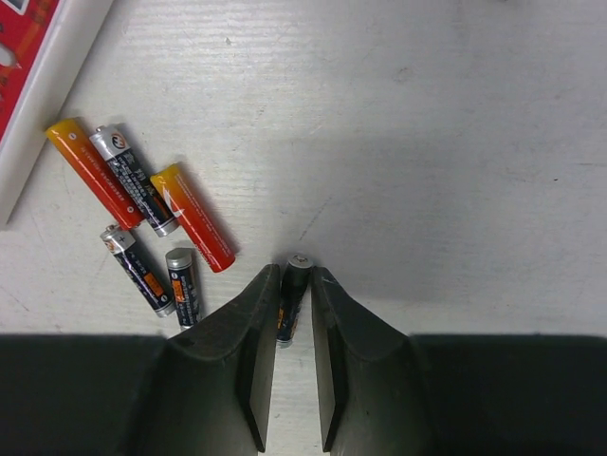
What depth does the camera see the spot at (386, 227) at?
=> 0.138 m
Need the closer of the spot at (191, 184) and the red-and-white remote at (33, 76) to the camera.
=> the red-and-white remote at (33, 76)
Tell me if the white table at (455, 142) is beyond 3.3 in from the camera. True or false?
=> true
